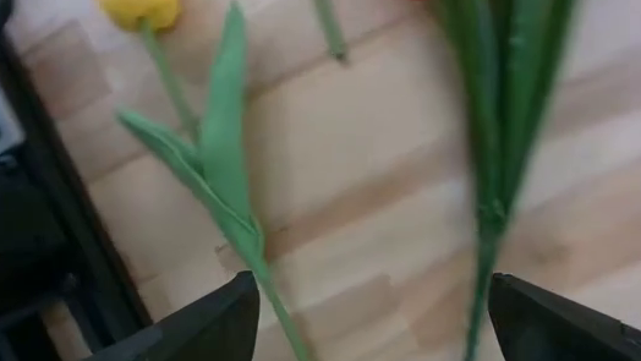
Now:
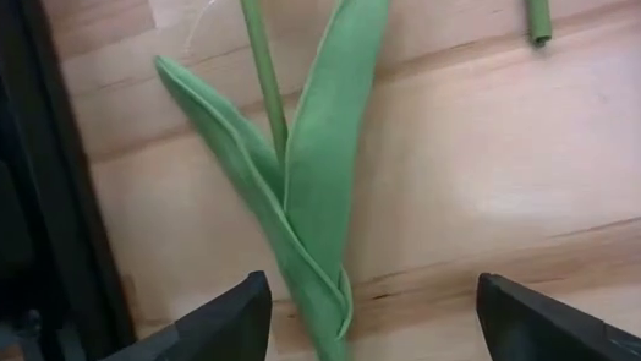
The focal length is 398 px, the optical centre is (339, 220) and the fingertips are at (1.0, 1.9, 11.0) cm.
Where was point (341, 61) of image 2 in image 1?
[222, 92]
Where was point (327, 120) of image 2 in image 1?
[222, 127]
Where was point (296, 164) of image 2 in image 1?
[208, 156]
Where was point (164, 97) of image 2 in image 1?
[125, 133]
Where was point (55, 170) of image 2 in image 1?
[66, 189]
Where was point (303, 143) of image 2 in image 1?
[208, 142]
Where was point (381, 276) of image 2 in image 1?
[280, 215]
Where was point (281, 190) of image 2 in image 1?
[203, 173]
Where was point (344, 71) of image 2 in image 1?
[225, 97]
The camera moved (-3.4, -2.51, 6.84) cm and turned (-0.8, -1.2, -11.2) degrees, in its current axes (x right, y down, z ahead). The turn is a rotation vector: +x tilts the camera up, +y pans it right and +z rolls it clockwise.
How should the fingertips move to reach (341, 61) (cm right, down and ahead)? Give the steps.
Match in image 1: (222, 92)
Lens distortion: small
With the camera's turn undone = (222, 92) rotated by (0.8, 1.2, 11.2) degrees = (258, 67)
Disparity in x = 258 - 341 = -83 px
Pixels from centre = 258 - 339 = -81 px
Depth = (focal length * move right - pixels from centre * move ahead) / disparity = (398 * (-3.4) - (-81) * 6.84) / (-83) = (-1353.2 - (-554.04)) / (-83) = -799.16 / (-83) = 9.6 cm
Right of the camera = (x - centre x) * depth / focal length = (341 - 339) * 9.6 / 398 = 0.0 cm
Down from the camera = (y - centre y) * depth / focal length = (61 - 220) * 9.6 / 398 = -3.8 cm
Offset = (right, down, depth) - fingertips = (0.0, -3.8, 9.6) - (1.0, 1.9, 11.0) = (-1.0, -5.7, -1.4) cm
Would closing now pinch that exact spot? no
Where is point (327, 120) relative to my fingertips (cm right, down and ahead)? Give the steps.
Match in image 1: (222, 127)
Lens distortion: small
With the camera's turn undone = (222, 127) rotated by (0.8, 1.2, 11.2) degrees = (251, 102)
Disparity in x = 251 - 327 = -76 px
Pixels from centre = 251 - 339 = -88 px
Depth = (focal length * move right - pixels from centre * move ahead) / disparity = (398 * (-3.4) - (-88) * 6.84) / (-76) = (-1353.2 - (-601.92)) / (-76) = -751.28 / (-76) = 9.9 cm
Right of the camera = (x - centre x) * depth / focal length = (327 - 339) * 9.9 / 398 = -0.3 cm
Down from the camera = (y - centre y) * depth / focal length = (120 - 220) * 9.9 / 398 = -2.5 cm
Offset = (right, down, depth) - fingertips = (-0.3, -2.5, 9.9) - (1.0, 1.9, 11.0) = (-1.3, -4.4, -1.1) cm
Would closing now pinch that exact spot? no
